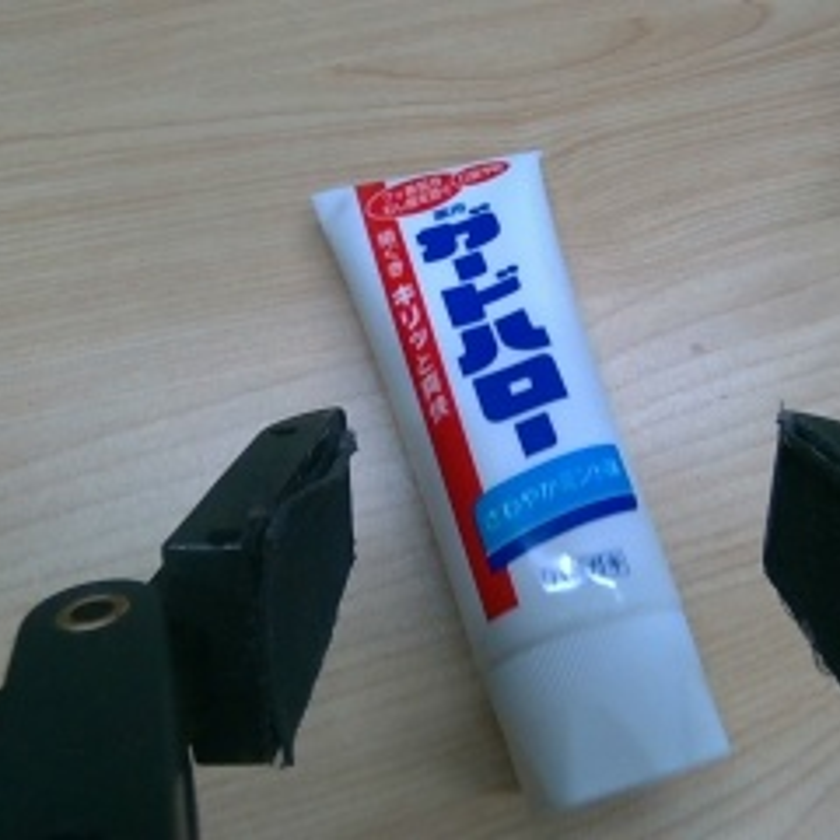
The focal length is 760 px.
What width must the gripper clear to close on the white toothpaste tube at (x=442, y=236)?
The white toothpaste tube at (x=442, y=236) is roughly 3.8 cm across.

